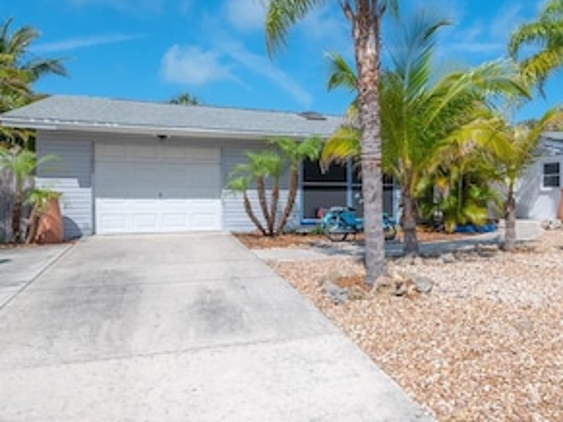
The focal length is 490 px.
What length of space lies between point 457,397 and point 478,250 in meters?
6.68

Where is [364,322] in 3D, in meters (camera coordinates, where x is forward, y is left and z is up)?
(4.82, -0.86, -1.08)

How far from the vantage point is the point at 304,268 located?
774 cm

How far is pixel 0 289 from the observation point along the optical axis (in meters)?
6.97

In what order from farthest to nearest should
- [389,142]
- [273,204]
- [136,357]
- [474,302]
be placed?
[273,204], [389,142], [474,302], [136,357]

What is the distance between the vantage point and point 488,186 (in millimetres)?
12740

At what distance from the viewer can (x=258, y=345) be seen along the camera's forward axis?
4325mm

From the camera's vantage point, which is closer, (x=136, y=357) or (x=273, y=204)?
(x=136, y=357)

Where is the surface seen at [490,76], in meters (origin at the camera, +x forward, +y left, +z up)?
(7.42, -3.45, 2.21)

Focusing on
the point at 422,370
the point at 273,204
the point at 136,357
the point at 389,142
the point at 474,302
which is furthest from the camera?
the point at 273,204

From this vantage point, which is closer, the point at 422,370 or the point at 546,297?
the point at 422,370

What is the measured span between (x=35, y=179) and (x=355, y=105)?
7903mm

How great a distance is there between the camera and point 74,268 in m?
8.40

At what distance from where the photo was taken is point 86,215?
12757 millimetres

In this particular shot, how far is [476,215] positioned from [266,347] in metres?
9.98

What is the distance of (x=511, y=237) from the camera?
355 inches

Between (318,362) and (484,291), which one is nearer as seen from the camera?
(318,362)

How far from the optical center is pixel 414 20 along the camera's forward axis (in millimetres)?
7007

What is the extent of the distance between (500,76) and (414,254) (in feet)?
10.9

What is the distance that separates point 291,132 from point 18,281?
291 inches

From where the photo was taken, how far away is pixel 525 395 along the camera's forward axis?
118 inches

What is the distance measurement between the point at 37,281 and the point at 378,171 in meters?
4.83

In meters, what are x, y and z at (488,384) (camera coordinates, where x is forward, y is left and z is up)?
(3.21, -1.43, -1.18)
